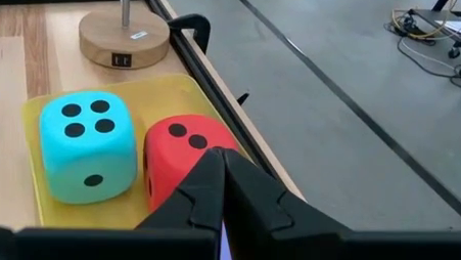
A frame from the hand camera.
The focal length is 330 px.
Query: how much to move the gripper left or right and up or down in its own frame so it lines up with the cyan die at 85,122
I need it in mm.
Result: 104 left / 63 down
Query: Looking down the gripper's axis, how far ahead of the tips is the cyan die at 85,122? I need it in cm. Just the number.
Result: 17.4
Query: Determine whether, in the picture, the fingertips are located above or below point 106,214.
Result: above
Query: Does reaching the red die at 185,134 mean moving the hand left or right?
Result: left
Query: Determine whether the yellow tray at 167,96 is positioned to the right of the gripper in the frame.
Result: nope
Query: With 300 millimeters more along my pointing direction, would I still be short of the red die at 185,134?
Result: nope
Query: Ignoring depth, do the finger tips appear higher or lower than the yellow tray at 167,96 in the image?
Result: lower
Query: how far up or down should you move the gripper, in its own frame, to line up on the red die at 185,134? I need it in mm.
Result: 76 down
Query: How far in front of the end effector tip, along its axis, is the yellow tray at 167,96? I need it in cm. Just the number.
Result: 32.3
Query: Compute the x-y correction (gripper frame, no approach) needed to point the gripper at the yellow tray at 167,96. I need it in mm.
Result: 43 left / 91 down
